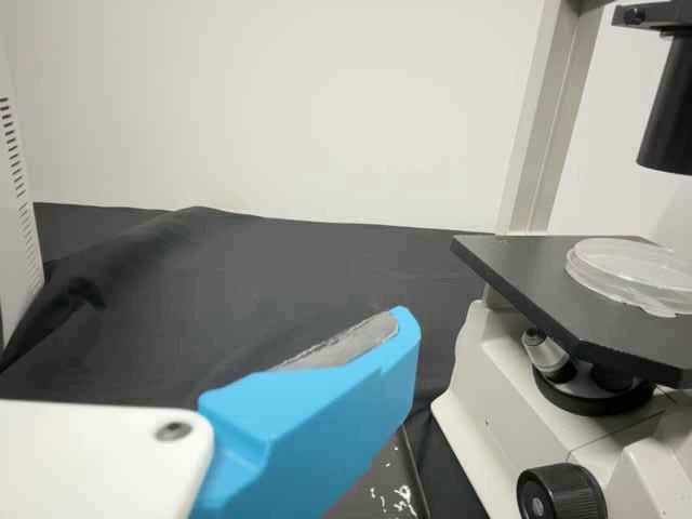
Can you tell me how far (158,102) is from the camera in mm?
958

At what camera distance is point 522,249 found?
1.198 ft

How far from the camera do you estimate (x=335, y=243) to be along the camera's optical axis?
2.926ft

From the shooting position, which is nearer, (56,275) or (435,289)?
(56,275)

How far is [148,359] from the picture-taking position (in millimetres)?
505

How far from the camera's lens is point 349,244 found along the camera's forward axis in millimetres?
891

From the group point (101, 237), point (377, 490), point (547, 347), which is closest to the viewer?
point (377, 490)

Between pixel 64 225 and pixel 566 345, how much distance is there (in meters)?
0.937

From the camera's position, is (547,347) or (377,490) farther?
(547,347)

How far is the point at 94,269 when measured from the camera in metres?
0.611

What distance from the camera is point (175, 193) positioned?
102.6 cm

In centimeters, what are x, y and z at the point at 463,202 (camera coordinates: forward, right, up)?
(101.1, 25.0, 12.0)

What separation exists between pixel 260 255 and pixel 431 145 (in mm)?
428

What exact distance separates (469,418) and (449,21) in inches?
29.68

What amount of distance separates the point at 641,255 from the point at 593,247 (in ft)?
0.101

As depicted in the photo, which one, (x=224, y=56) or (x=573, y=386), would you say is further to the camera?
(x=224, y=56)

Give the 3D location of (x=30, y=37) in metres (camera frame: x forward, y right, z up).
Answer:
(0.921, -0.612, 0.429)

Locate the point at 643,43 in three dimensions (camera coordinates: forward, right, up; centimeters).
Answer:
(85.8, 53.6, 38.7)

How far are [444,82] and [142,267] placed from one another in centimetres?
65.0

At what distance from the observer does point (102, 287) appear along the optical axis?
60.6 centimetres

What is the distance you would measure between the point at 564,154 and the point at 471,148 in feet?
1.892

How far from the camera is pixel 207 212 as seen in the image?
953mm

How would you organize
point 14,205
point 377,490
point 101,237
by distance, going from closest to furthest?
1. point 377,490
2. point 14,205
3. point 101,237
